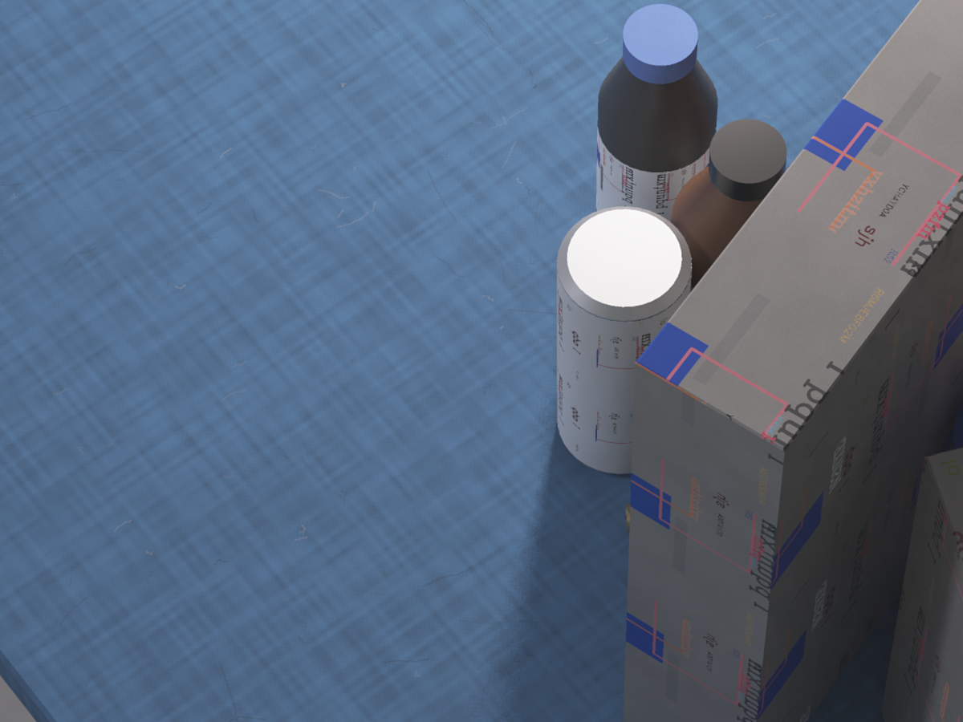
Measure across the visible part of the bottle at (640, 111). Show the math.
True size: about 4.9 cm
Edges: (598, 110), (717, 115)
Size in the image = sqrt((717 - 598)^2 + (115 - 110)^2) = 119 px
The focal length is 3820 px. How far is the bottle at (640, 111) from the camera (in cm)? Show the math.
Distance from the camera = focal length * true size / size in the image = 3820 * 4.9 / 119 = 157.3 cm
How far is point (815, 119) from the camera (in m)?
1.693
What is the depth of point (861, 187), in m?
1.327
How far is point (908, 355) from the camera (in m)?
1.361
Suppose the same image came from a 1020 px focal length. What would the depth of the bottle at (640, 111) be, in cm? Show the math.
Distance from the camera = focal length * true size / size in the image = 1020 * 4.9 / 119 = 42.0 cm
